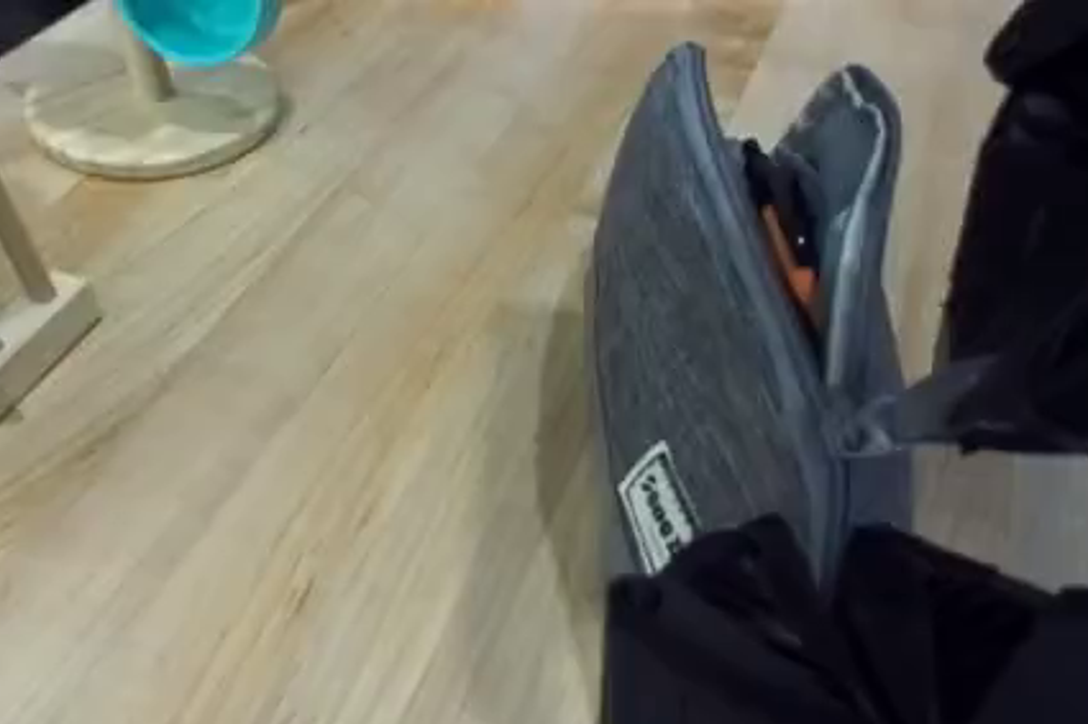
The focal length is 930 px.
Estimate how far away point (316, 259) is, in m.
0.350
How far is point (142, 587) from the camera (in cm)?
25.8
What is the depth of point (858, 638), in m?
0.165
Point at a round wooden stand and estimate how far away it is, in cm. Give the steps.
Location: (147, 124)
Endpoints: (48, 87), (264, 139)
Apparent span = sqrt((264 - 48)^2 + (139 - 87)^2) = 222 px
Physical span ≈ 9.4 cm
Depth = focal length * physical span / apparent span = 930 * 9.4 / 222 = 39.4 cm
